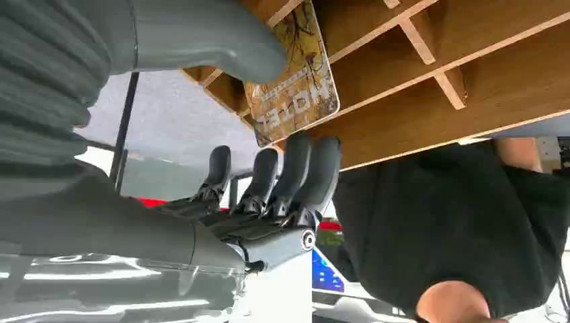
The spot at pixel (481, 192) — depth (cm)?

65.1 centimetres

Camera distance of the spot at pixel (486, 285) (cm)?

58.3 centimetres

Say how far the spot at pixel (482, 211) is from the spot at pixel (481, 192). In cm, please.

4.3 centimetres

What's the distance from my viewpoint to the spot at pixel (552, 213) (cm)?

65.0 centimetres

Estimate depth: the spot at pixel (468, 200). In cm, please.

64.9 centimetres

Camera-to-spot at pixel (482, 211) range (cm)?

63.7 centimetres

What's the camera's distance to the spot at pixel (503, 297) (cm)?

58.2 centimetres

